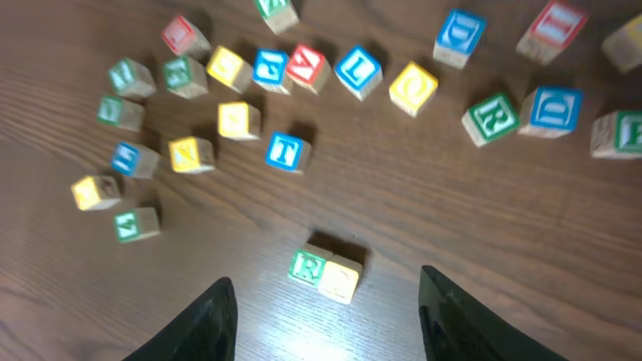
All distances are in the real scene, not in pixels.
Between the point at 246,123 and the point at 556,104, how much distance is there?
0.848 feet

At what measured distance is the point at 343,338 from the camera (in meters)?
0.31

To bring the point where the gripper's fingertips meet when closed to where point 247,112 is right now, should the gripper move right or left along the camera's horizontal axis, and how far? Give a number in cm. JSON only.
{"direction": "left", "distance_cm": 6.7}

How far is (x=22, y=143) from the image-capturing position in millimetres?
428

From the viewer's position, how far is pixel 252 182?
34.1 cm

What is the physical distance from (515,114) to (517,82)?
4.7 cm

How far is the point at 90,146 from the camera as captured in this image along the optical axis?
398 mm

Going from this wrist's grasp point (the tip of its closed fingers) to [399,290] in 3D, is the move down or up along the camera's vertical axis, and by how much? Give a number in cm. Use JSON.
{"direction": "down", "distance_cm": 6.8}

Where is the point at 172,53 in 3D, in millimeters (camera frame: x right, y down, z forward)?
(-167, -144, 372)

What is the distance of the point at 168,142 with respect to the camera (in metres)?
0.37

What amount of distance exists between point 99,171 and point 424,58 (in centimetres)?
39.0

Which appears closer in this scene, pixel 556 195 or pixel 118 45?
pixel 556 195

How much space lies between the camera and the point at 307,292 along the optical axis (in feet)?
1.06

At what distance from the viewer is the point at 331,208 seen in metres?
0.32

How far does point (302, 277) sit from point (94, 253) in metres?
0.28

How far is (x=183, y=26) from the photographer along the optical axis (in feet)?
1.09

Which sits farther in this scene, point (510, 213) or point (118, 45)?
point (118, 45)

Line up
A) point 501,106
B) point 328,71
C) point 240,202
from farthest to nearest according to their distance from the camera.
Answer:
point 240,202, point 328,71, point 501,106

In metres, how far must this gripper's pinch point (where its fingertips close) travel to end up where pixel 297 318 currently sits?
0.25

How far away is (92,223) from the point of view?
0.39 metres

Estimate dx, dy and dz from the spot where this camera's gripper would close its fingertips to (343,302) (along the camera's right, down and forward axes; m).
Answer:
(0.023, 0.072, 0.188)

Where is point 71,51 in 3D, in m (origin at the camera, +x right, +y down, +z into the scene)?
(-0.314, -0.163, 0.411)

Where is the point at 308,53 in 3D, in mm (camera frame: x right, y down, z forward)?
(-9, -115, 297)

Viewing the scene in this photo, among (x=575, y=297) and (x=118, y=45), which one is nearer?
(x=575, y=297)

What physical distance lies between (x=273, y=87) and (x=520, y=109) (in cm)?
22.4

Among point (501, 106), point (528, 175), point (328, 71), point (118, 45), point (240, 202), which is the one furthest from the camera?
point (118, 45)

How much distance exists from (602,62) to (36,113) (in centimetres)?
62.3
